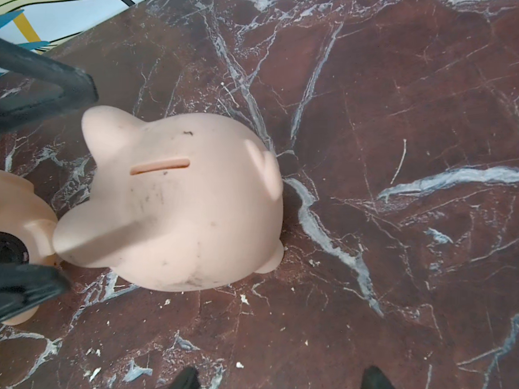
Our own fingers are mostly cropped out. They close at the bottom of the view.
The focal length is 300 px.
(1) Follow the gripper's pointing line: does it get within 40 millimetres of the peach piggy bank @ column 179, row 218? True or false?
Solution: false
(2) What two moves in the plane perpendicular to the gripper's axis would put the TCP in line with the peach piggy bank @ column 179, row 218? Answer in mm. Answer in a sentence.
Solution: Move the gripper 47 millimetres left and 22 millimetres up.
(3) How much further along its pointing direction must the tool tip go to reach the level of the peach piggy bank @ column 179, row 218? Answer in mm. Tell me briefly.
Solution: About 62 millimetres, forward only.
